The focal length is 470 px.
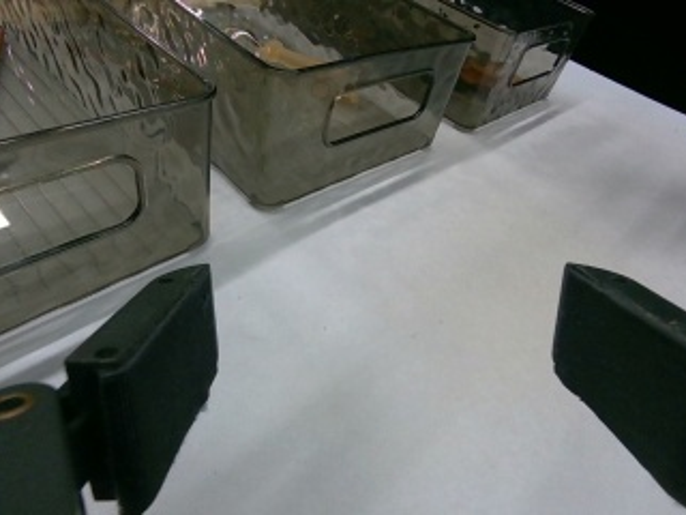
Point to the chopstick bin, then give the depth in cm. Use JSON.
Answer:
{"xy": [56, 202], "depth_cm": 21.4}

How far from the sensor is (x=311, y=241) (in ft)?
0.780

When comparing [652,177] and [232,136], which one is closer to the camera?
[232,136]

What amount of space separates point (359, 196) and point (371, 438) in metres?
0.144

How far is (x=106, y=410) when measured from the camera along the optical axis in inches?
2.55

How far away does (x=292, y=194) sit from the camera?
0.249 m

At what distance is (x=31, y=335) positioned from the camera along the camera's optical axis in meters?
0.171

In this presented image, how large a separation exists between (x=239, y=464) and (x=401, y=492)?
5.6cm

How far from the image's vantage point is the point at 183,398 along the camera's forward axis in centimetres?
8.4

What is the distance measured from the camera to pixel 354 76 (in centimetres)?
22.1

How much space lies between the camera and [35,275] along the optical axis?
0.163 meters

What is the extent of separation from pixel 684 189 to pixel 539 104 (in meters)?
0.140

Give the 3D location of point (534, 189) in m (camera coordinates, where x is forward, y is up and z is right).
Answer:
(0.317, 0.046, 0.132)

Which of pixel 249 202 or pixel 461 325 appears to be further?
pixel 249 202

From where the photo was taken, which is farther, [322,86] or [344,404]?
[322,86]

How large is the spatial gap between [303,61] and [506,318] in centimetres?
25.9

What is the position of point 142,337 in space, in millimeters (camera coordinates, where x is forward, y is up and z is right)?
(71, -12, -30)

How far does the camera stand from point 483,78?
330mm
